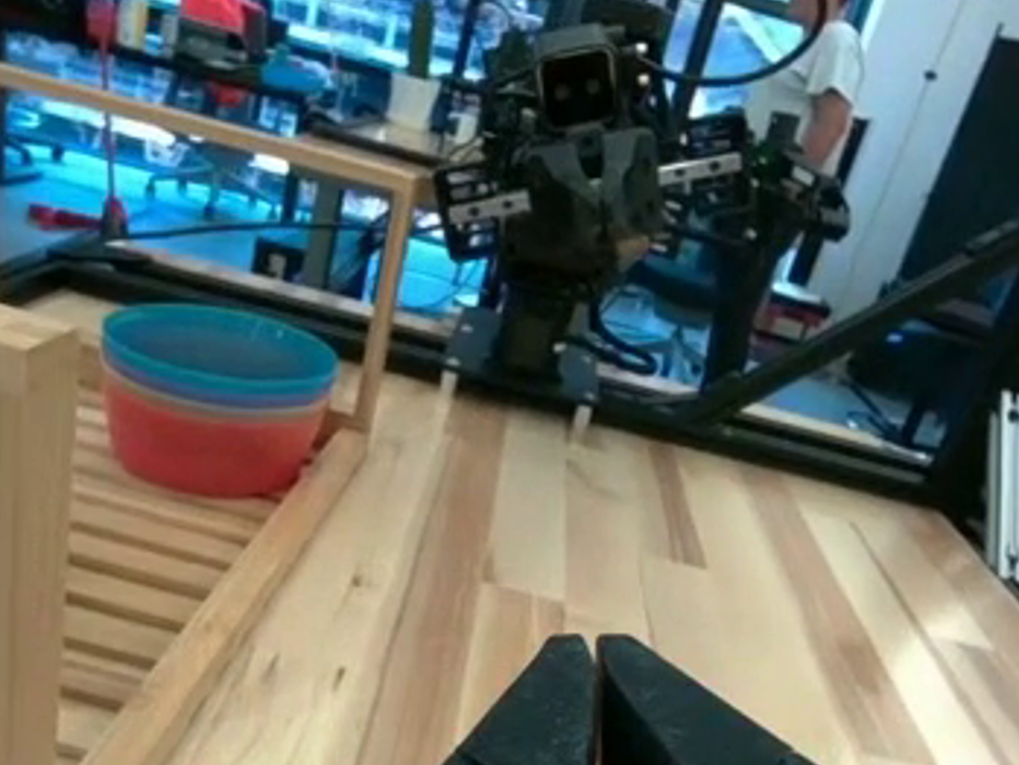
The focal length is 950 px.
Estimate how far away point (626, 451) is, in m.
0.744
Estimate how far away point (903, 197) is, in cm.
541.2
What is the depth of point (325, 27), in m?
4.415
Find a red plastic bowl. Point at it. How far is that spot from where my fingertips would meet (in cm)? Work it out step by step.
Where the fingertips would meet: at (593, 681), depth: about 11.0 cm
Red plastic bowl: at (200, 451), depth: about 47.4 cm
Forward = object depth - fingertip depth = 47.4 - 11.0 = 36.4 cm
Right of the fingertips: about -16.3 cm
Down from the fingertips: about -5.2 cm
Straight-line distance = sqrt(forward^2 + right^2 + down^2) = sqrt(36.4^2 + (-16.3)^2 + (-5.2)^2) = 40.2 cm
